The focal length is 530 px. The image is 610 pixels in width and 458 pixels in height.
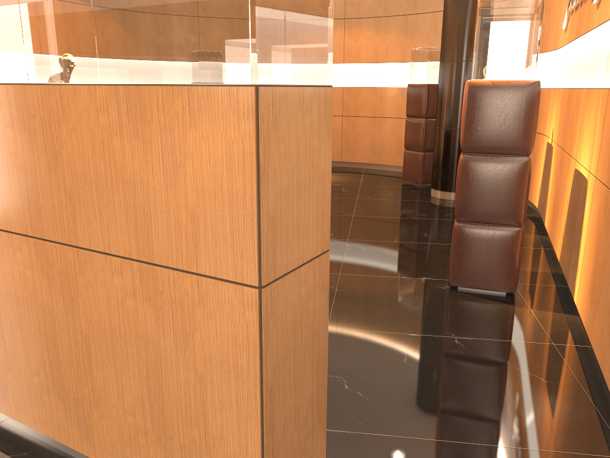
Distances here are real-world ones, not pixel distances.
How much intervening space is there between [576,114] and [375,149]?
5537 millimetres

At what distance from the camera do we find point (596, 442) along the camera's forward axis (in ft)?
7.35

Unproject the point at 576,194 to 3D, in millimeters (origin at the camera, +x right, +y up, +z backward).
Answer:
(1928, 248, -3754)

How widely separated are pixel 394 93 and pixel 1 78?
315 inches

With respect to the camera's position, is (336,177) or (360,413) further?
(336,177)

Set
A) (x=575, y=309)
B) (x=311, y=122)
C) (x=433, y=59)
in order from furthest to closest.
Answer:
(x=433, y=59) > (x=575, y=309) > (x=311, y=122)

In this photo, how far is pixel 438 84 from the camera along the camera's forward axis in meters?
7.66

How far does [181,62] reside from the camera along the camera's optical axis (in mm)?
1355

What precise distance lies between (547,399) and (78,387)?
2101mm

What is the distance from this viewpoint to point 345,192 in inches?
295

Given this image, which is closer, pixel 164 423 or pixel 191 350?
pixel 191 350

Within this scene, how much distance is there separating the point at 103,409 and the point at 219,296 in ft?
2.50

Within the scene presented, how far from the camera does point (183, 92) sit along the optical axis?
1.37 metres

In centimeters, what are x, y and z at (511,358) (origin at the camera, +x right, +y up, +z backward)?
(115, -72, -293)

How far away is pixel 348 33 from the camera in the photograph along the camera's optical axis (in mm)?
9261

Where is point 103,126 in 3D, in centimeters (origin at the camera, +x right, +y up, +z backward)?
(-59, 30, -154)

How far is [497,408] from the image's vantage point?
2.47 metres

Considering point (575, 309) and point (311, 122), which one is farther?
point (575, 309)

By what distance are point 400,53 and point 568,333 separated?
6689 millimetres

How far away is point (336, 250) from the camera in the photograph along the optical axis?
15.9ft

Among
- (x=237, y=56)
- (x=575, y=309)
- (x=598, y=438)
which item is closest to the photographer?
(x=237, y=56)

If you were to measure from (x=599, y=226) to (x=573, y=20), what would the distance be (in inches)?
104

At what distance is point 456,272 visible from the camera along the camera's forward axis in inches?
151
